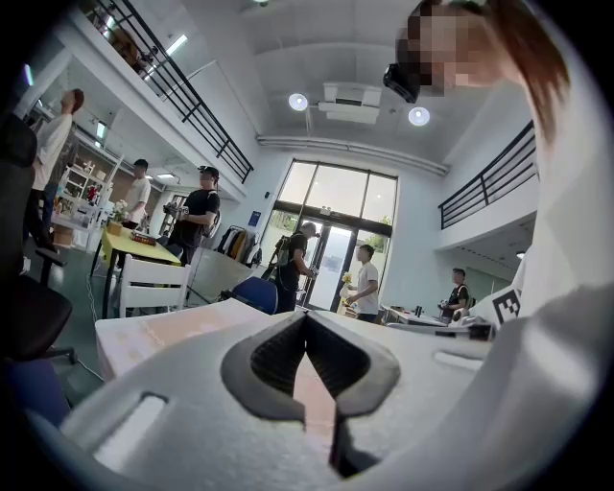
[INFO] the surface at (383, 296) camera depth: 3.13 metres
[INFO] the surface at (290, 200) observed depth: 4.42 metres
[INFO] viewer distance to the surface at (223, 174): 3.25 metres
[INFO] depth of the surface at (394, 234): 3.42 metres
[INFO] the surface at (301, 296) depth (from camera): 3.68 metres
[INFO] camera-to-surface at (240, 124) distance: 3.46 metres
[INFO] viewer distance to the surface at (419, 185): 3.57 metres
[INFO] the surface at (419, 185)–the surface at (301, 296) distance: 4.75 metres
